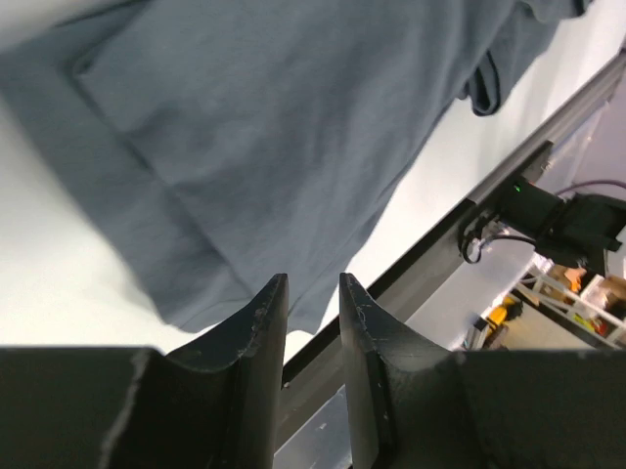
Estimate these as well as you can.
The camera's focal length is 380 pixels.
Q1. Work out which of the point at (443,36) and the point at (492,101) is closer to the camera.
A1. the point at (443,36)

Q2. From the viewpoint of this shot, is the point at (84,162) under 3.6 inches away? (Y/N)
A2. N

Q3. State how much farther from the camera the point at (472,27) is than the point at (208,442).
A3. 6.3 inches

